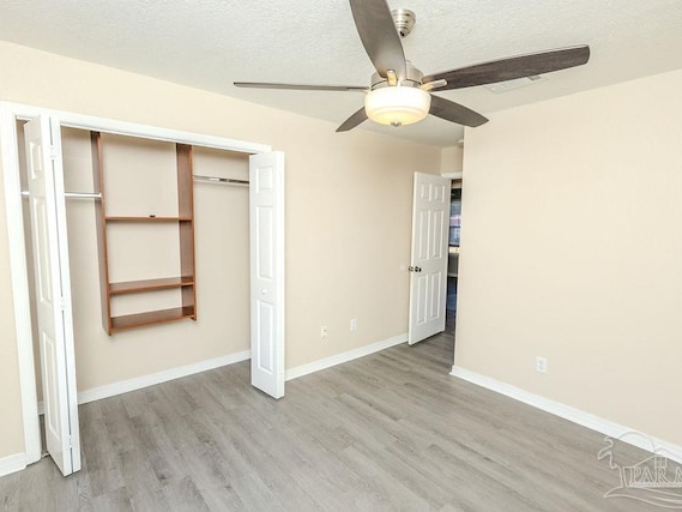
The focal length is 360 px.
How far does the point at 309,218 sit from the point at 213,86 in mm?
1388

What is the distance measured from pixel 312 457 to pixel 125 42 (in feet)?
9.04

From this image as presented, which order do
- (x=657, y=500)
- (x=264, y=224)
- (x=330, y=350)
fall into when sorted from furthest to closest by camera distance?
(x=330, y=350), (x=264, y=224), (x=657, y=500)

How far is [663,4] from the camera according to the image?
62.4 inches

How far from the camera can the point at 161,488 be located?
6.87 ft

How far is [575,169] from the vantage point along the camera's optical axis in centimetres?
277

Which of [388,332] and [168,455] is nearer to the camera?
[168,455]

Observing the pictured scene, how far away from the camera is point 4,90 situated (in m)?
2.16

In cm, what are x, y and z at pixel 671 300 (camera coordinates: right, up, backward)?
(220, -29, -237)

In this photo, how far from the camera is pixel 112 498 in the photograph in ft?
6.61

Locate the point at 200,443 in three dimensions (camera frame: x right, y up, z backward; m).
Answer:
(-0.96, -1.28, -2.51)

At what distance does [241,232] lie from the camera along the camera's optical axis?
12.5 ft

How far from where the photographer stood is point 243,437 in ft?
8.47

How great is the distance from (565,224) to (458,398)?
66.9 inches

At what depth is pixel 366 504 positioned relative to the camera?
1.99m

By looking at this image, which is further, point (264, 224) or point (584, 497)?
point (264, 224)

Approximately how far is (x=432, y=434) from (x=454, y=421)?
28cm

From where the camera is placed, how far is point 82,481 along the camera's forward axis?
213cm

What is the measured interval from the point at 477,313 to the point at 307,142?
232cm

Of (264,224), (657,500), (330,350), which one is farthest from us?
(330,350)

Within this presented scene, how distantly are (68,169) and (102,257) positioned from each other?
697 mm

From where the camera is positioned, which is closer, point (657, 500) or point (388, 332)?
point (657, 500)

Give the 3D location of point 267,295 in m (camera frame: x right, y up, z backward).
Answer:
(-0.62, -0.34, -3.12)
